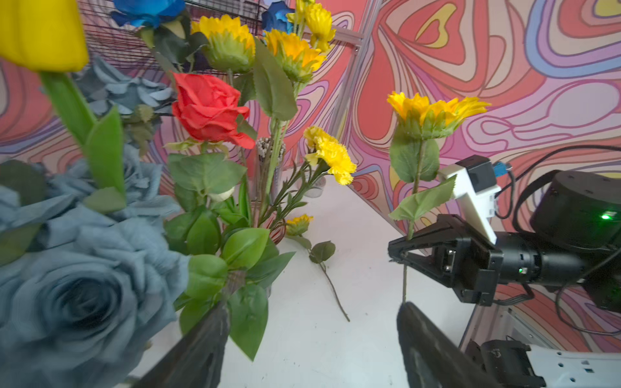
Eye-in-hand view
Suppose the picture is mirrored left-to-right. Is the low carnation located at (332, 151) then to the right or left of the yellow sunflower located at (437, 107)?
right

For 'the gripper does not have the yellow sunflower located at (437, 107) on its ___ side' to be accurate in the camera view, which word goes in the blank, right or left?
left

